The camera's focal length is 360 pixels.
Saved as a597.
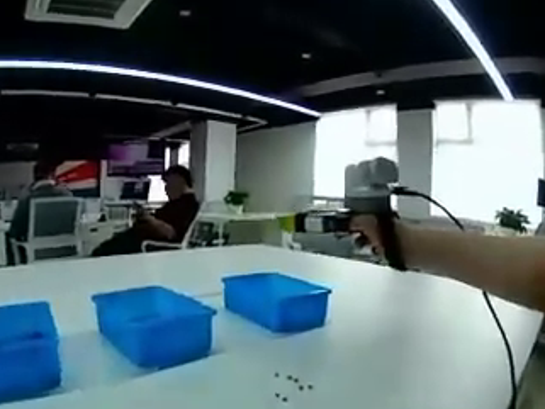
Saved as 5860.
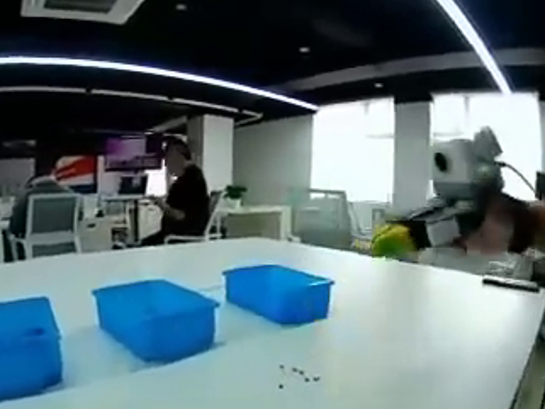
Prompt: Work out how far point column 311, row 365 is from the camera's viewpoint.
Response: 0.37 meters

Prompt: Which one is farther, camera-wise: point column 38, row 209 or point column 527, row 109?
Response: point column 527, row 109

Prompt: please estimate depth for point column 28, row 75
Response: 3.33 meters

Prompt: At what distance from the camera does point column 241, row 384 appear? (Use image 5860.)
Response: 0.32 meters

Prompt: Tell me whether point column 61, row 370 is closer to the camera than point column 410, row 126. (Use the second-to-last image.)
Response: yes

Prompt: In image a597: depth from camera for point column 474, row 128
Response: 4.26 meters

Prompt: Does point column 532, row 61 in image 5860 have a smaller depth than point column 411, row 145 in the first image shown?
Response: yes

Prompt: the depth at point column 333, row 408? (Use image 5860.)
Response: 0.28 meters

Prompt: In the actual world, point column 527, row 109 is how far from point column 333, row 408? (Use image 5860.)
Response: 5.00 meters

